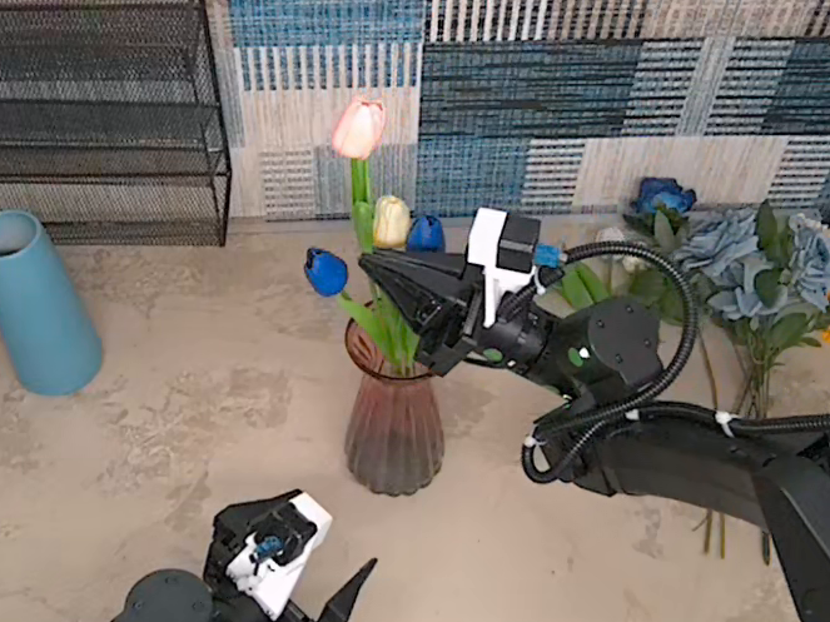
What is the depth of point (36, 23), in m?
1.050
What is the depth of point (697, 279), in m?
1.079
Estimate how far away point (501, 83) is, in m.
1.135
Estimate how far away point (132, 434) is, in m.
1.040
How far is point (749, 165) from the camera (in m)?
1.237
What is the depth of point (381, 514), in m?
0.975
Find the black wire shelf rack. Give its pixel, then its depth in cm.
(81, 99), 112.2 cm
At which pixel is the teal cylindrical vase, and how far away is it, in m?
(53, 347), 1.049 m
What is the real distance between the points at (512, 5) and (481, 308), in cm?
47.8
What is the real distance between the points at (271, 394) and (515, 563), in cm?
32.2
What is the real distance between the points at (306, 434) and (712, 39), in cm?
65.0
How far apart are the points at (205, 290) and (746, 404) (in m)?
0.643
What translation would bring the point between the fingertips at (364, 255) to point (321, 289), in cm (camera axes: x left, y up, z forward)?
3.7, -2.5, 6.6
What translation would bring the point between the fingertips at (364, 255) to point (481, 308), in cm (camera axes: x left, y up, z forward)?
-8.9, -4.2, -2.3
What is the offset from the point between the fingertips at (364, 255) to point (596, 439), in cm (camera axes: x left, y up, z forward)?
-17.4, -14.1, -3.5
